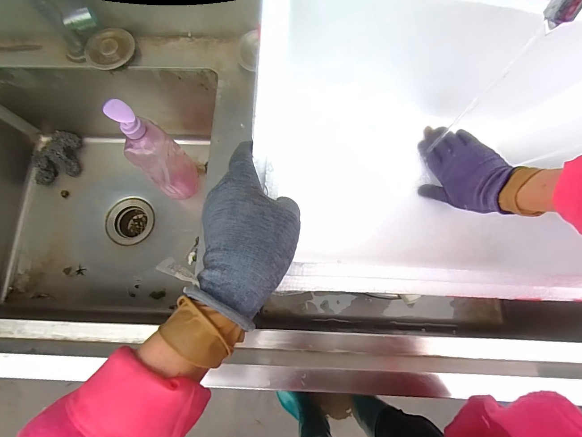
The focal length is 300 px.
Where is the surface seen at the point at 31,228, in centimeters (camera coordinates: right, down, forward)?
(-60.7, 2.3, 70.5)

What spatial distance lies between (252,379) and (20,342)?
1.257ft

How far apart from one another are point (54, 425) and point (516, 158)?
0.635 meters

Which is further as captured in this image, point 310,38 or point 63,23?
point 63,23

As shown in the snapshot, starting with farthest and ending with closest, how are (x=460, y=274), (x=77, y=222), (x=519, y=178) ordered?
1. (x=77, y=222)
2. (x=519, y=178)
3. (x=460, y=274)

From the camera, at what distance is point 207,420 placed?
104.1cm

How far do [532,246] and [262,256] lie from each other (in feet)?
1.485

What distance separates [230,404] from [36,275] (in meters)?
0.738

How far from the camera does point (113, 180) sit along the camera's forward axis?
75.4cm

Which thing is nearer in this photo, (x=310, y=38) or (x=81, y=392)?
(x=81, y=392)

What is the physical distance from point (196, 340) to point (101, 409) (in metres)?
0.060

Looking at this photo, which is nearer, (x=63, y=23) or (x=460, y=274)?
(x=460, y=274)

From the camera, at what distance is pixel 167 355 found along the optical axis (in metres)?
0.174

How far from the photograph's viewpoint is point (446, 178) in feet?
1.563

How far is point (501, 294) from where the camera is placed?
0.271m

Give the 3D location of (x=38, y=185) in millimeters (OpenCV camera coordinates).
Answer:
(-610, -79, 728)

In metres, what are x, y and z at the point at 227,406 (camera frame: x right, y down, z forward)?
(-0.225, 0.662, 1.063)

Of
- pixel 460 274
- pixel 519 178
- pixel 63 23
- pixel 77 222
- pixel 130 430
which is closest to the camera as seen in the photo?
pixel 130 430

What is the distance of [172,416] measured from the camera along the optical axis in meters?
0.175

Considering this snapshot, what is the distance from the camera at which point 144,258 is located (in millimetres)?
757

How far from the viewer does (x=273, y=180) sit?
48.2cm

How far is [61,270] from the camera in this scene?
677 mm

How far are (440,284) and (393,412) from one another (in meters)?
0.697
